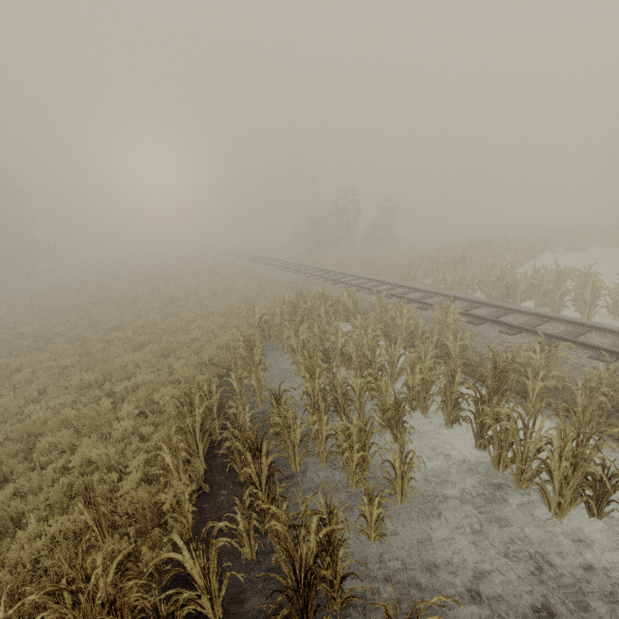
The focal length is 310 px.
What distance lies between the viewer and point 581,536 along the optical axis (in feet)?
15.9

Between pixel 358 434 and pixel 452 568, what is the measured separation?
2.26 meters

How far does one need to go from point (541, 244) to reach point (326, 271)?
18.4 meters

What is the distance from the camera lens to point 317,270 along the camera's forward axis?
24.8 meters

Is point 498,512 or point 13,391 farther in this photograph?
point 13,391

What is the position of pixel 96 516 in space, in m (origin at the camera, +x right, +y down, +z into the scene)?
(-3.42, 3.33, 4.96)

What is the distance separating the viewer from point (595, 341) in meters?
9.05

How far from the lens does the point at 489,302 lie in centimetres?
1358

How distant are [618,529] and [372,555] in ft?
12.9

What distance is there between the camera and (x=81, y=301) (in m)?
23.8

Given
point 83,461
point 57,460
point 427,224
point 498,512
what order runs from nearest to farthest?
point 498,512
point 83,461
point 57,460
point 427,224

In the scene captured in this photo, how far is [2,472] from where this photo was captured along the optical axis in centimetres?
696

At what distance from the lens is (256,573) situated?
4695 millimetres

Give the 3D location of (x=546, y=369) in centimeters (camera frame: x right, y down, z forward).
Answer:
(573, 146, 747)

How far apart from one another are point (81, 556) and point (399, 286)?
16117mm

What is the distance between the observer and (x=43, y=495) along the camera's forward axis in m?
6.05

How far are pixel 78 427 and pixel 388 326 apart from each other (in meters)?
10.4

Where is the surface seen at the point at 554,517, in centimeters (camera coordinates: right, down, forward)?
(401, 341, 507)

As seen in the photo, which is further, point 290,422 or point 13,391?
point 13,391

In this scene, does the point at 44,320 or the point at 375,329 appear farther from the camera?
the point at 44,320

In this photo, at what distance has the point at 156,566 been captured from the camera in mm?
4863

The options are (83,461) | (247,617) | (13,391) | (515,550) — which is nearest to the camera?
(247,617)
